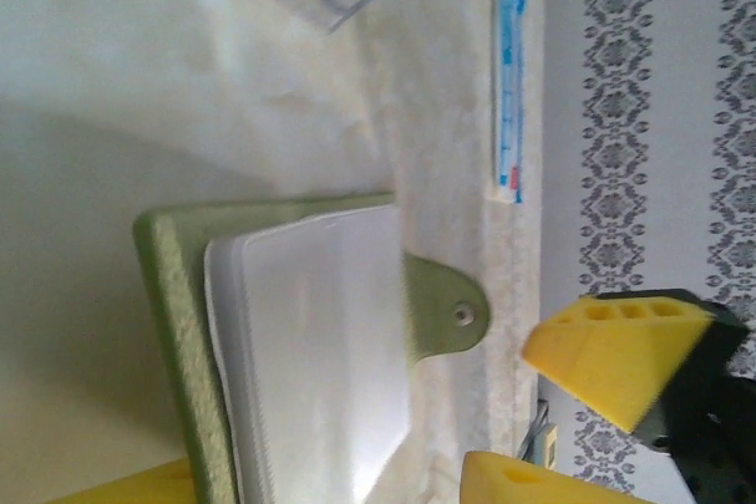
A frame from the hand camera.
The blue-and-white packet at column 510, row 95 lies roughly 35.5 centimeters from the fingertips.
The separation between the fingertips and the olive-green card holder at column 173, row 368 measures 4.6 centimeters.
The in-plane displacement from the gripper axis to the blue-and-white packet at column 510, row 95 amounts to 11.9 centimeters to the right and 4.7 centimeters up.
